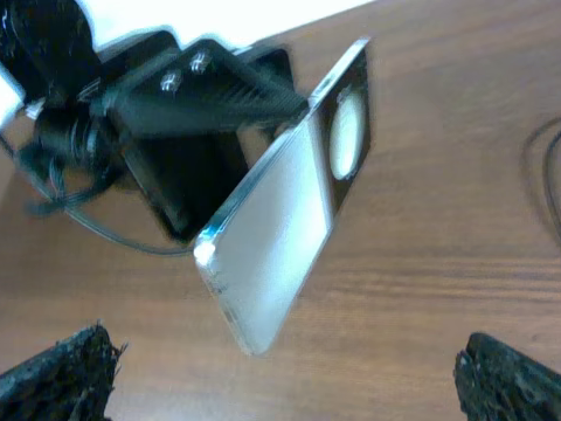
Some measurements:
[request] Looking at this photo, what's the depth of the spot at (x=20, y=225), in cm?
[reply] 75.0
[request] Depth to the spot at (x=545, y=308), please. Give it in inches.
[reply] 11.8
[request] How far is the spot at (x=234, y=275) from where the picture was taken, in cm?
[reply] 13.5
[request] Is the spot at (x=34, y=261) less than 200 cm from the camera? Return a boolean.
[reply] true
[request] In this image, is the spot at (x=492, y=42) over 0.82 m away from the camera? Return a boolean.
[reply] false
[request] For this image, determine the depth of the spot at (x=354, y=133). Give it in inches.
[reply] 8.3
